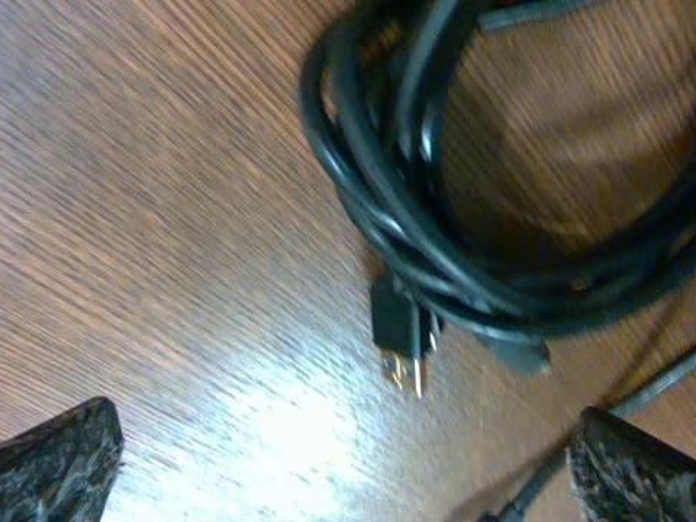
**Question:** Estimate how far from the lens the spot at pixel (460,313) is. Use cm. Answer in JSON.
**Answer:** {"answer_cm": 11.5}

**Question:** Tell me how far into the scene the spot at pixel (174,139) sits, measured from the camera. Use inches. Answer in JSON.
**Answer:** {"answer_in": 4.3}

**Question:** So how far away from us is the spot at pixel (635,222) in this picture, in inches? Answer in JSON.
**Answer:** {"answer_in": 5.3}

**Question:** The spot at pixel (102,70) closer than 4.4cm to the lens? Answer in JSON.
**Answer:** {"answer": false}

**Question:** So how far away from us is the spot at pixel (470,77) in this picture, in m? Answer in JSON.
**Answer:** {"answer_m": 0.115}

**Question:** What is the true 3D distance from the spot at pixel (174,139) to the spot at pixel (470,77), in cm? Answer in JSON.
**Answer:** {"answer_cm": 7.3}

